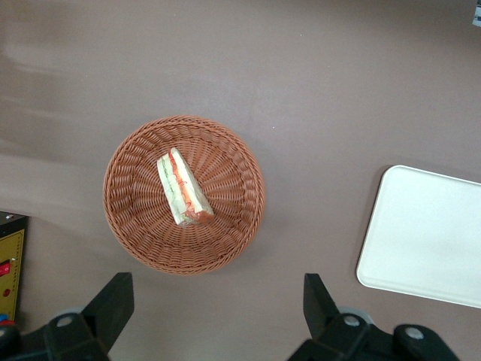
The flat cream tray is at a depth of 0.62 metres.
Measured across, the round reddish-brown wicker basket comes to 0.29 metres.
